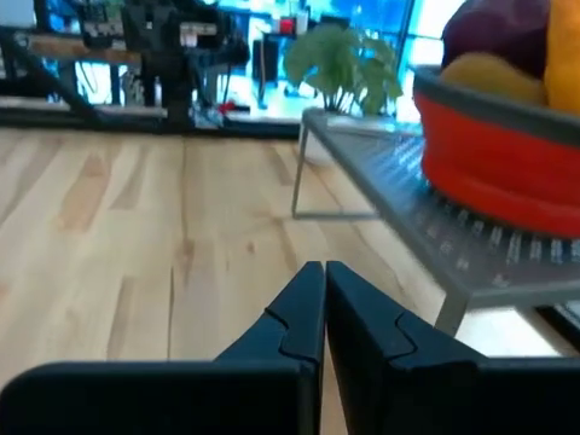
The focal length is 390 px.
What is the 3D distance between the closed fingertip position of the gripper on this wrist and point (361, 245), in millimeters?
368

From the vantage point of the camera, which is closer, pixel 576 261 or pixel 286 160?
pixel 576 261

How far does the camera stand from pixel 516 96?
0.697ft

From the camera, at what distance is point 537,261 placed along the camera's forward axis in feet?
0.71

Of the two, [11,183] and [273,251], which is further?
[11,183]

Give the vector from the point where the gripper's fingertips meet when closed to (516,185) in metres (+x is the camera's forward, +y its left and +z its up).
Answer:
(0.105, -0.113, 0.036)

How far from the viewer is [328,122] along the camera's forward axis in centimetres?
42.0

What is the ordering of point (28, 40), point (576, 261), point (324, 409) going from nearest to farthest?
point (576, 261)
point (324, 409)
point (28, 40)

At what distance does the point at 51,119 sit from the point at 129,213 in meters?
0.34

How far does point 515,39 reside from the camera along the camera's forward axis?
229 mm

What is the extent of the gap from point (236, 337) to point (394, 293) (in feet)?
0.55

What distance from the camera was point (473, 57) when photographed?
23.4 centimetres

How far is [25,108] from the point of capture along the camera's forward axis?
0.70 meters

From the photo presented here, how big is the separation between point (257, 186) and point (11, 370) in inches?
14.63

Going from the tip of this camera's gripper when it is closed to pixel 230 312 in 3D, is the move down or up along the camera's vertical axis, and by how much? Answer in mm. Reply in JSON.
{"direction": "down", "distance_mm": 65}

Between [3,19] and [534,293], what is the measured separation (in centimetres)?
75.6

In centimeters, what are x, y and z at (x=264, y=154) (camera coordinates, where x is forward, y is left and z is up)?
(69.8, 4.6, 11.2)

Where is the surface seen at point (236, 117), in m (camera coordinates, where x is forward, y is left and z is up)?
(0.786, 0.107, 0.199)

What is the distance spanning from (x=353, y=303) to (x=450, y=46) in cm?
24.8

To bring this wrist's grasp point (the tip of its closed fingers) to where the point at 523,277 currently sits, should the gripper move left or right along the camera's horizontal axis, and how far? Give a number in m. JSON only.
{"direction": "right", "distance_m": 0.109}

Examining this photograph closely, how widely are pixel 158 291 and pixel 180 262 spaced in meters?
0.05

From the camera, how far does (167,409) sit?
0.04m

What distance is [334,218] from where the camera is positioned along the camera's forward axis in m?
0.52

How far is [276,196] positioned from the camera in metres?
0.56

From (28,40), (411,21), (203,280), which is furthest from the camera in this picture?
(411,21)

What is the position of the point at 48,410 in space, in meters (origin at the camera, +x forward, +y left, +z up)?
(0.035, 0.021, -0.017)

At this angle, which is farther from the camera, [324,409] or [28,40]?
[28,40]
